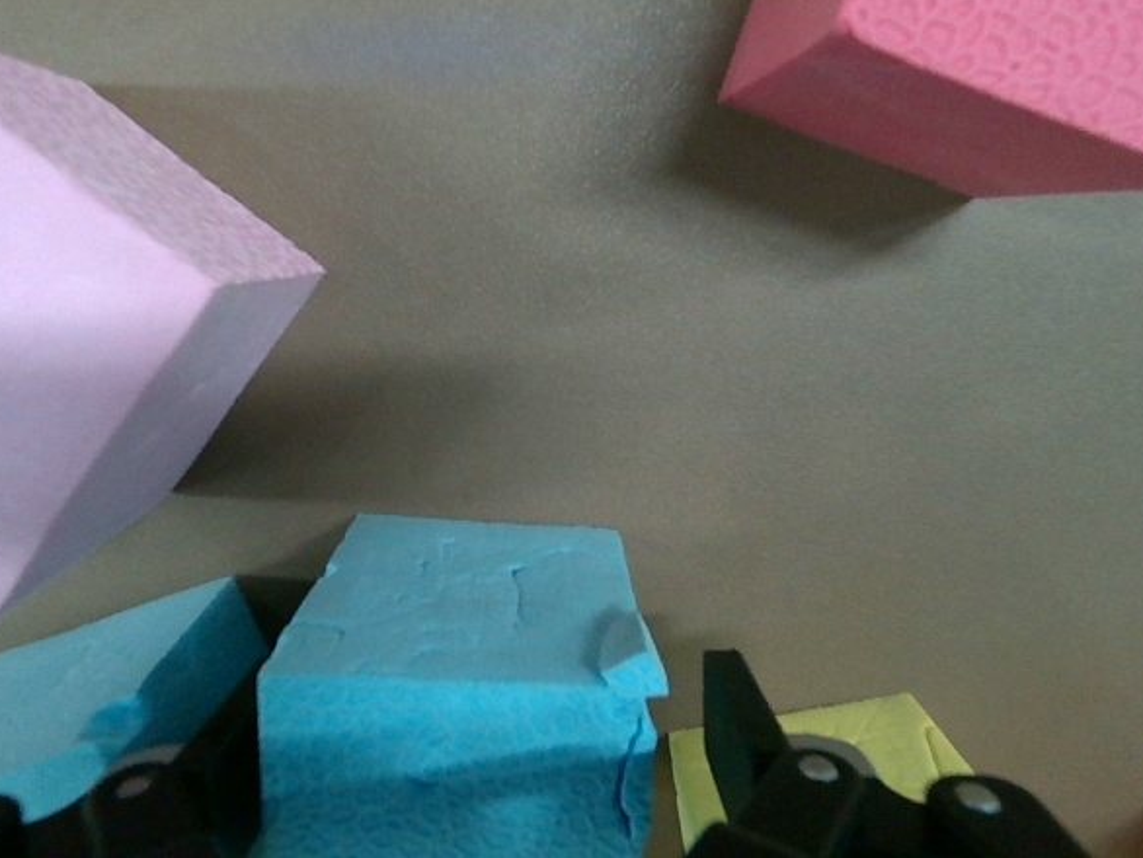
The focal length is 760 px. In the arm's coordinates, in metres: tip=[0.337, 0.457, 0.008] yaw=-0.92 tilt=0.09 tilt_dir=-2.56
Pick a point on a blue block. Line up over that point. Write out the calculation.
Blue block: at (453, 702)
Going straight down, the gripper lands at: (502, 667)
Error right in the picture ≈ -0.004 m
Error up in the picture ≈ 0.024 m (measured parallel to the ground, though from here the point appears below the landing spot)
Picture right, in the arm's axes = (cos(yaw), sin(yaw)) = (cos(-0.92), sin(-0.92)) = (0.606, -0.796)
Picture up, in the arm's axes = (-sin(yaw), cos(yaw)) = (0.796, 0.606)
Move = error right · picture right + error up · picture up = -0.004 · (0.606, -0.796) + 0.024 · (0.796, 0.606) = (0.017, 0.018) m
New position = tip + move = (0.337, 0.457) + (0.017, 0.018) = (0.354, 0.475) m
Length of the move = √(0.017² + 0.018²) = 0.025 m
Lined up before the move (within 0.02 m)? 0.025 ≥ 0.02, so no
